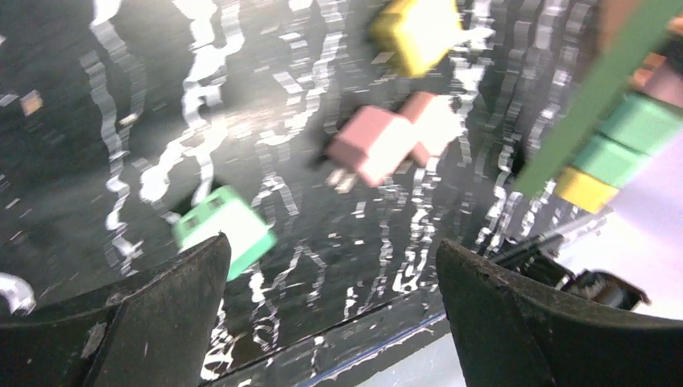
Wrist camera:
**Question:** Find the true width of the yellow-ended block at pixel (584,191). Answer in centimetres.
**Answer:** 3.3 cm

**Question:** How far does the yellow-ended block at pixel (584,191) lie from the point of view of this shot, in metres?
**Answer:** 0.352 m

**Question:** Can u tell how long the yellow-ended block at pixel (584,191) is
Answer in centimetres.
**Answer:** 5.2 cm

